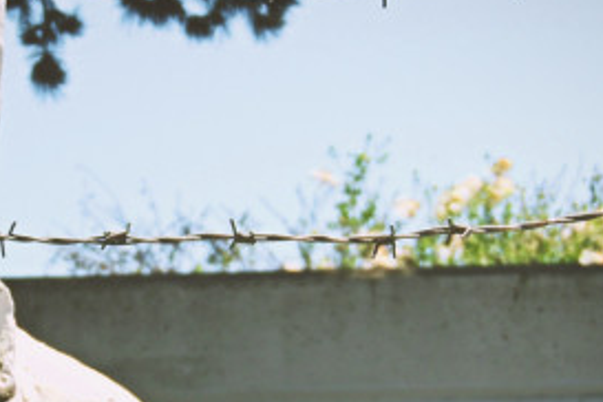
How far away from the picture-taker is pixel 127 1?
5.24 meters

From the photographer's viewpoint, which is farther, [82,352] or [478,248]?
[478,248]

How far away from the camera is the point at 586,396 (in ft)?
17.5

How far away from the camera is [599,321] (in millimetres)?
5329

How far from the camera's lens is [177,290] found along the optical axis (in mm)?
5157

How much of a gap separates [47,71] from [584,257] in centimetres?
245

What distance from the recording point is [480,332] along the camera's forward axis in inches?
208

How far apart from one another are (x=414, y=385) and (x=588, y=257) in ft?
4.38

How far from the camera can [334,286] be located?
525 cm

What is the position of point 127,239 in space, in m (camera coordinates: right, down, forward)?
(-0.24, 0.05, 2.06)

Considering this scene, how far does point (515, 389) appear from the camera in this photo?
5.30 m

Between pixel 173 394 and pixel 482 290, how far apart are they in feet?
3.78

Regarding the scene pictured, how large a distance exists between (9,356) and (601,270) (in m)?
3.20

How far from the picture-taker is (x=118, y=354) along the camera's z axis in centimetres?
512

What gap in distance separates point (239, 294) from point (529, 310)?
3.38 ft

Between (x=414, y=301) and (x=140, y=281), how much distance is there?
3.18 feet

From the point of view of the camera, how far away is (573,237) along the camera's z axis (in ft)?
20.8

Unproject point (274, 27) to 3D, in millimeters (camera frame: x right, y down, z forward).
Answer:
(-93, -602, 5199)

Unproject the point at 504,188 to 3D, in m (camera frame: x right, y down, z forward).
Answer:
(0.85, -0.05, 6.34)
